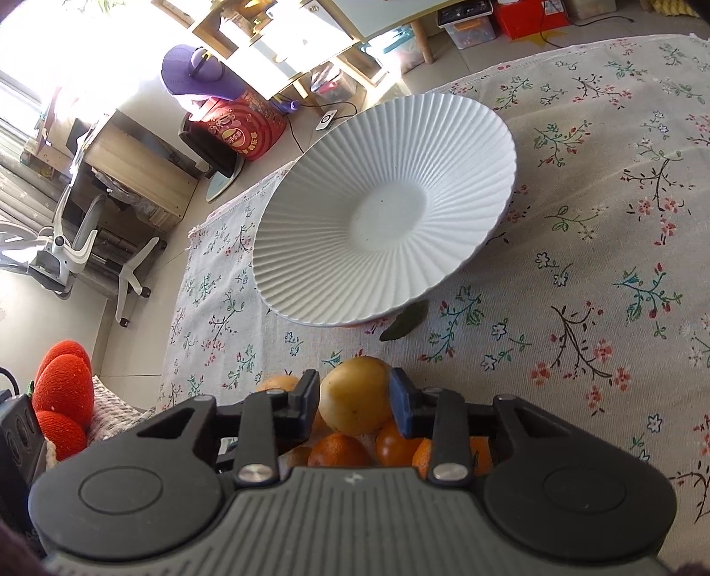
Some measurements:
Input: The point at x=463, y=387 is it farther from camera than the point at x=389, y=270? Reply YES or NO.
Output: NO
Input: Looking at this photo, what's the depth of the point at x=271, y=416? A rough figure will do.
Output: Approx. 81 mm
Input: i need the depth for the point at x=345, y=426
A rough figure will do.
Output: Approx. 153 mm
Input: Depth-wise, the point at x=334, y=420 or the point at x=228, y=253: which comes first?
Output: The point at x=334, y=420
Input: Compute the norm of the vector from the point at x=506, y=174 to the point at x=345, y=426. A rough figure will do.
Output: Approx. 159 mm
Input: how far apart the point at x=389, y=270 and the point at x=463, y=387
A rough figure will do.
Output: Approx. 84 mm
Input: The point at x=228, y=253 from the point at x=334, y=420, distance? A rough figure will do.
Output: Approx. 291 mm
